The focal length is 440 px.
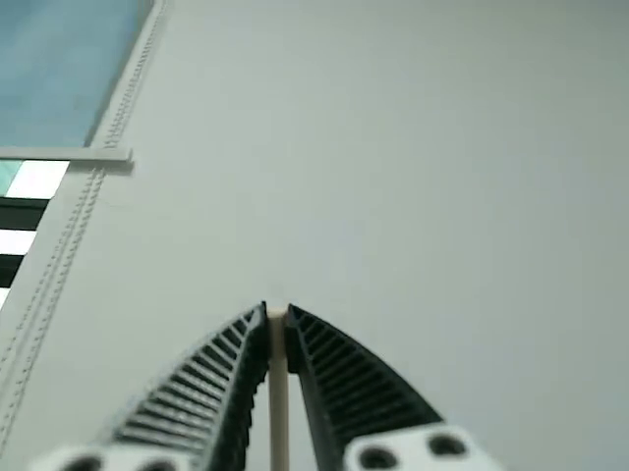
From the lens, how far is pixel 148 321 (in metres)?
0.469

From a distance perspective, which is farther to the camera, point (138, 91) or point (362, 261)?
point (138, 91)

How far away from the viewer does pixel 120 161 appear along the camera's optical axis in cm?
60.0

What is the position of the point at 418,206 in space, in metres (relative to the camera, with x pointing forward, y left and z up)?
(0.536, -0.127, 0.037)

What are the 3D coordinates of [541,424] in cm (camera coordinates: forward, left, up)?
(39.7, -20.3, -16.7)

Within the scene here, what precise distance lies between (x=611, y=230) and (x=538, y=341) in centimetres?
17.4

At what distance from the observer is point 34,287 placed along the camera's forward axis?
1.637ft

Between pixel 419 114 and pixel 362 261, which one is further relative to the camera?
pixel 419 114

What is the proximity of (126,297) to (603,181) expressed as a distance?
1.893 ft

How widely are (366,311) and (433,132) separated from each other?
11.03 inches

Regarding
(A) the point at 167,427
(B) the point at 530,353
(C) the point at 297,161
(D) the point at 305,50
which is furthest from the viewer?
(D) the point at 305,50

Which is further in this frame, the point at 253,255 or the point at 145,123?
the point at 145,123

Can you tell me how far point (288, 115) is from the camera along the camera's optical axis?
2.090 feet

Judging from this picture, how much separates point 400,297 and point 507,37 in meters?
0.498

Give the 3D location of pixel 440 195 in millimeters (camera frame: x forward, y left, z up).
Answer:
(542, -156, 50)

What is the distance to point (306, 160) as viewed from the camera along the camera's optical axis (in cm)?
58.7

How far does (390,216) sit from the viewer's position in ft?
1.738

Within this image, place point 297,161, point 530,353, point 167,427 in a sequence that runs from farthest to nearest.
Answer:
point 297,161, point 530,353, point 167,427

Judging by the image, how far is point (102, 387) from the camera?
433 millimetres

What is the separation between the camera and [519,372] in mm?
423

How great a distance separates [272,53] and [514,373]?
1.901ft

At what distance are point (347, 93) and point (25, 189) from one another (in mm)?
469

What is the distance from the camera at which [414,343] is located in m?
0.443
